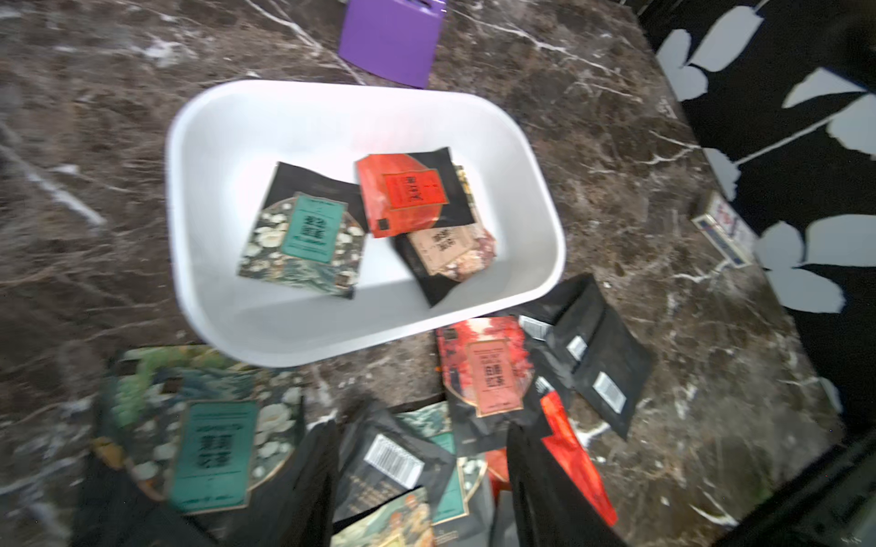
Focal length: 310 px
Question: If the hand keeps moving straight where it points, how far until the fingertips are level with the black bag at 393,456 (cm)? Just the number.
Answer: 6.1

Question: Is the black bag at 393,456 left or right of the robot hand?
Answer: left

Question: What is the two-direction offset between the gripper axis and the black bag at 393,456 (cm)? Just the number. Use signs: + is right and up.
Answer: [-2.4, -10.3]

